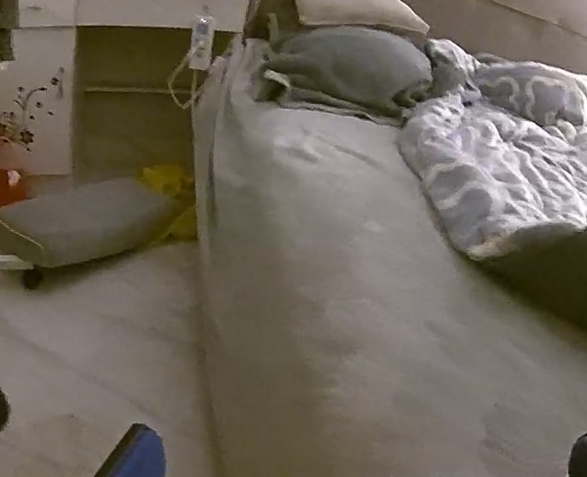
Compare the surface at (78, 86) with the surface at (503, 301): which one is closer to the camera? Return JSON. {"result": "surface at (503, 301)"}
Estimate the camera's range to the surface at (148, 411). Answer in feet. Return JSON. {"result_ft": 3}
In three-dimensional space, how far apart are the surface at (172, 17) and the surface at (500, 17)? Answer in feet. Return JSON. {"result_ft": 4}
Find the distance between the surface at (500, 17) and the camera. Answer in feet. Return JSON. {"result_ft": 5}
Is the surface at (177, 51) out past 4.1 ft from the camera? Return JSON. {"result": true}
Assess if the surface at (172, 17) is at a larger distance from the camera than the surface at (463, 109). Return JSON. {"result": true}
